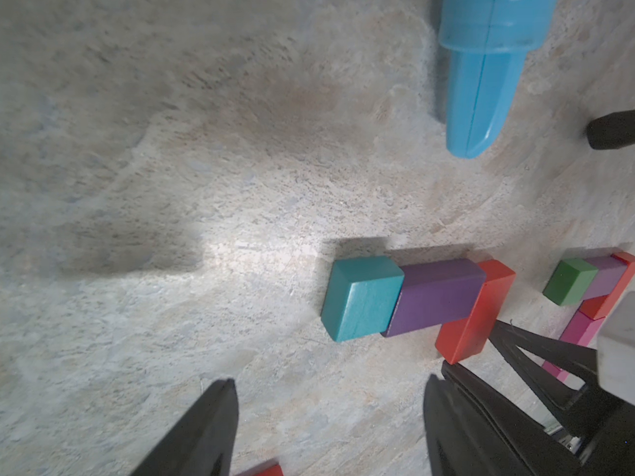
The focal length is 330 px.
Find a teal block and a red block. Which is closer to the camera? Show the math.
Teal block: pixel (366, 280), depth ≈ 13.3 cm
Red block: pixel (463, 335), depth ≈ 19.0 cm
Compare the depths: 13.3 < 19.0
Closer: teal block
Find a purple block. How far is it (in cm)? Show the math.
Position in the image: (440, 288)
Edge pixels: (424, 263), (438, 324)
Span in pixels = √((438 - 424)² + (324 - 263)²) = 63 px
Real span ≈ 3.2 cm
Distance = focal length · real span / span in pixels = 330 · 3.2 / 63 = 16.8 cm
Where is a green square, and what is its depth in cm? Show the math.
Position in the image: (574, 274)
Edge pixels: (554, 272), (585, 291)
Span in pixels = √((585 - 554)² + (291 - 272)²) = 36 px
Real span ≈ 2.8 cm
Distance = focal length · real span / span in pixels = 330 · 2.8 / 36 = 25.7 cm
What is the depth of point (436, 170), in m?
0.143
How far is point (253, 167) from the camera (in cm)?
10.4
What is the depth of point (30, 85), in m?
0.073
